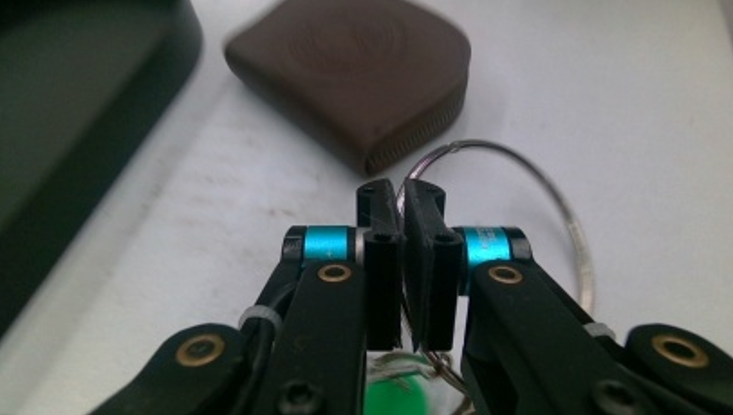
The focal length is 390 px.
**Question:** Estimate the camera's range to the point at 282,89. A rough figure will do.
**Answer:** 7 inches.

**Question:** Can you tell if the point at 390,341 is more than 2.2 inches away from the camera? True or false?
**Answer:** True.

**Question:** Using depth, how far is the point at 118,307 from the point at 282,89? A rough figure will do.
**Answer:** 4 inches.

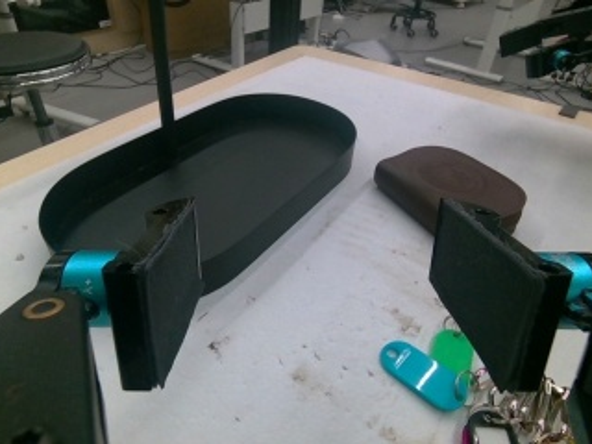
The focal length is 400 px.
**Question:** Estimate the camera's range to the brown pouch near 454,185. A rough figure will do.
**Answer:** 13 inches.

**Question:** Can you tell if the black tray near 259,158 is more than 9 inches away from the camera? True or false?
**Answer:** True.

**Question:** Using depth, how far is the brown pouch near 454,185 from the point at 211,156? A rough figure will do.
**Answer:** 9 inches.

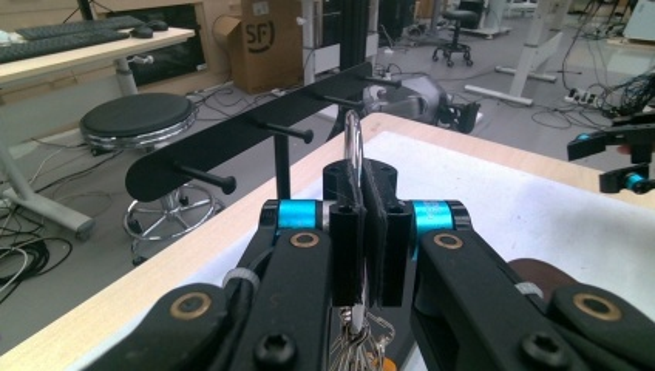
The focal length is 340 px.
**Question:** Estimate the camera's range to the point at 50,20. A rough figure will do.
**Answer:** 67 inches.

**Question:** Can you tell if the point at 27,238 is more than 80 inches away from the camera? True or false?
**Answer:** False.

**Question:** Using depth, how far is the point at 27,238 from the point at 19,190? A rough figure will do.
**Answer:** 8 inches.

